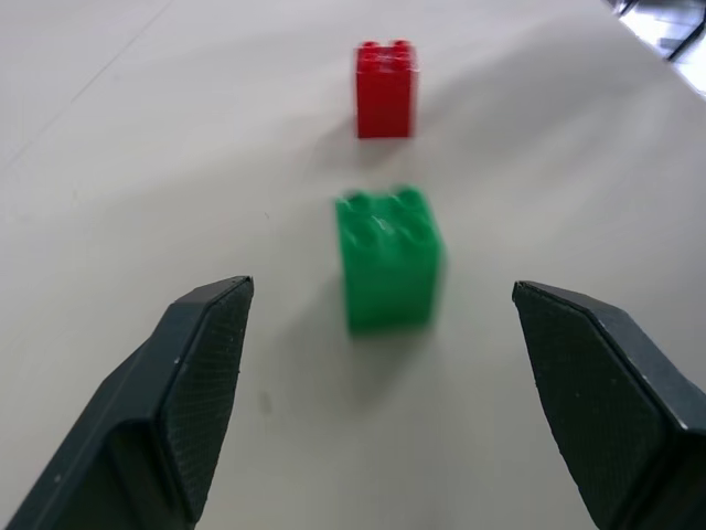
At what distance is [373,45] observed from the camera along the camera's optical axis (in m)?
0.228

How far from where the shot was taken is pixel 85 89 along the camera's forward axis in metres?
0.316

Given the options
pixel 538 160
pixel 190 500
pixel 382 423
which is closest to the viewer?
pixel 190 500

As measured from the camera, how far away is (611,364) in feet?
0.220

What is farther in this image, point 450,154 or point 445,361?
point 450,154

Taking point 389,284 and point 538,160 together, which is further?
point 538,160

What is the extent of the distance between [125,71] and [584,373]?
37.7 centimetres

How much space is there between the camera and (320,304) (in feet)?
0.519

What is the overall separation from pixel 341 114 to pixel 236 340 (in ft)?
0.652

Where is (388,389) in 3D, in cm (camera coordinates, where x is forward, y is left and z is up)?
(13.3, -1.1, -3.8)

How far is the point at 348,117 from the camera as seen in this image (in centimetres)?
25.4

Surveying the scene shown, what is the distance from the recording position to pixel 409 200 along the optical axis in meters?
0.145

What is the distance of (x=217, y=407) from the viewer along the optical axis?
75mm

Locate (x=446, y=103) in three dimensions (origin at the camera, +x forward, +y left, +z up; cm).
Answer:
(25.4, -5.5, 9.6)

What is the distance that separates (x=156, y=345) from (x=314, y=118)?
21.4 cm

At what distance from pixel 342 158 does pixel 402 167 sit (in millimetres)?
32

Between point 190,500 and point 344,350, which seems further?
point 344,350

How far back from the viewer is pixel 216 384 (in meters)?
0.075

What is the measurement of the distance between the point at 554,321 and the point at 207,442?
0.067 m

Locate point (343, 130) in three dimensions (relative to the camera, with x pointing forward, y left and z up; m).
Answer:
(0.245, 0.005, 0.076)

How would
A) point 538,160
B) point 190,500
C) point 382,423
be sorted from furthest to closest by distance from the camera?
point 538,160 > point 382,423 > point 190,500

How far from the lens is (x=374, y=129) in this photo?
233mm

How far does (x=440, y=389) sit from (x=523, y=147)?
146mm
